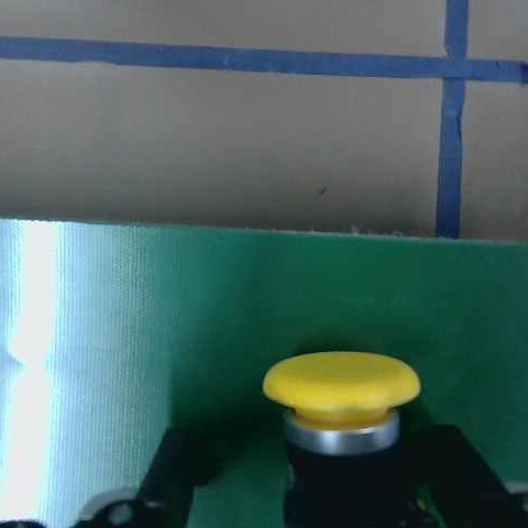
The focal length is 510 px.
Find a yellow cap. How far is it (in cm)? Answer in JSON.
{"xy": [339, 389], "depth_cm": 12.5}
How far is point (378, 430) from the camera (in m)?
0.124
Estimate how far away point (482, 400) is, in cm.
15.0
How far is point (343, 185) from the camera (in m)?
0.224
